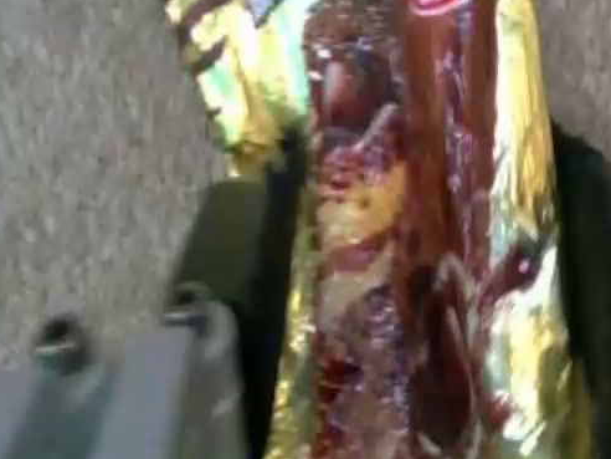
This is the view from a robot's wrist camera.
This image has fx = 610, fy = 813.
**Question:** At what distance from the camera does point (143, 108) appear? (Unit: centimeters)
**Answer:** I'd say 13.2 centimeters.

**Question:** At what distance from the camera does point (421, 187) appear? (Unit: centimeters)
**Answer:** I'd say 10.9 centimeters.

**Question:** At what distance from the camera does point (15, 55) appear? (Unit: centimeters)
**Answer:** I'd say 13.6 centimeters.

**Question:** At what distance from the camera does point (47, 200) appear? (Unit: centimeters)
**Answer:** I'd say 13.4 centimeters.

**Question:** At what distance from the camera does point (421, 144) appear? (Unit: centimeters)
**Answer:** I'd say 10.9 centimeters.

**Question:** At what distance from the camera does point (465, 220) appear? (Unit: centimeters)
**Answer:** I'd say 10.5 centimeters.

